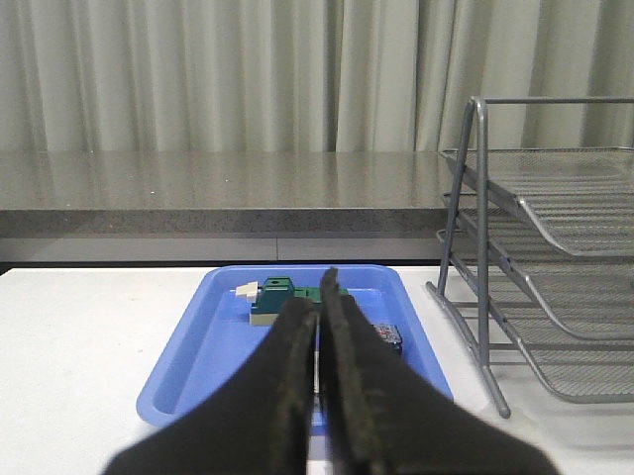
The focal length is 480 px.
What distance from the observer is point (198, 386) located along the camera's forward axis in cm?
46.3

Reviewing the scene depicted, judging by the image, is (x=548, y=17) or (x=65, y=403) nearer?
(x=65, y=403)

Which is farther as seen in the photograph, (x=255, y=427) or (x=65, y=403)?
(x=65, y=403)

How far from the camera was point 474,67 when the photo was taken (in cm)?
129.8

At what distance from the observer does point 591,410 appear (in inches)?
17.14

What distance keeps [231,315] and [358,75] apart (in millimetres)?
883

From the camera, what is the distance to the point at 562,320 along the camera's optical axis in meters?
0.364

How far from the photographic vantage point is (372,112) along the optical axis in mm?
1323

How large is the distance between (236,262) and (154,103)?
2.357 feet

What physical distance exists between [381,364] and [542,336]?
1.711 feet

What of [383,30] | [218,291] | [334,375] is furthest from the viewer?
[383,30]

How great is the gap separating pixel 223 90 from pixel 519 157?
85.4 centimetres

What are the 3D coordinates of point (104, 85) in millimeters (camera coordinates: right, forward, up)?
(-563, 1291, 343)

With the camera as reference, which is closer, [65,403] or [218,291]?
[65,403]

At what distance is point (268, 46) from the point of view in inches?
49.22

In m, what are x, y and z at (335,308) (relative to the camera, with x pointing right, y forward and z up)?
(0.004, 0.108, -0.021)

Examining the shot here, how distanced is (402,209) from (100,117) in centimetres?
94.8

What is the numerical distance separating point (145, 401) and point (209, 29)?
3.467 ft

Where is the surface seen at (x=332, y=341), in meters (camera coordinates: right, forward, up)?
(0.003, 0.096, -0.025)

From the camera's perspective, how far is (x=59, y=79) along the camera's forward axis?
129.2 centimetres

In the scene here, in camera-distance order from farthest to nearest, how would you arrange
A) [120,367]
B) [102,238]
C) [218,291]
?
[102,238] > [218,291] > [120,367]

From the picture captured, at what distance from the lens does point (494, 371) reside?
0.497m

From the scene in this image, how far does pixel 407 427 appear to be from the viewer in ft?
0.210
